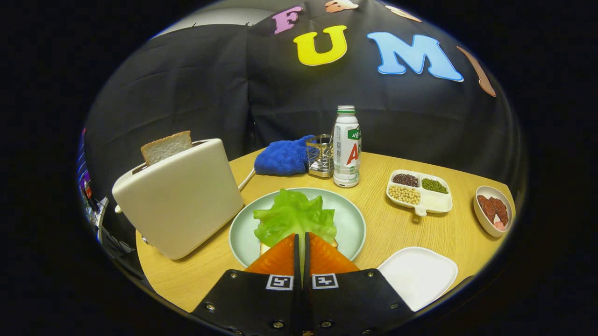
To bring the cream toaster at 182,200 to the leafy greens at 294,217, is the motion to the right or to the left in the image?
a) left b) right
b
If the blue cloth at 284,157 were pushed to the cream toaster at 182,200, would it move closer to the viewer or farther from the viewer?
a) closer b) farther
a
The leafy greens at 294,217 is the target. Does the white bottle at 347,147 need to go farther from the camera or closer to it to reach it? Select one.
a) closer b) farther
a
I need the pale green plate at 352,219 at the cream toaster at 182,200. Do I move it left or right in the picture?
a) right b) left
b
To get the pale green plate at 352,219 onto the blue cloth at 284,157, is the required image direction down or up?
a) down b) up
b
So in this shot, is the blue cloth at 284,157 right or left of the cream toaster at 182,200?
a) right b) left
a
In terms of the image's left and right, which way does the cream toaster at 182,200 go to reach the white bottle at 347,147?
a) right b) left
a
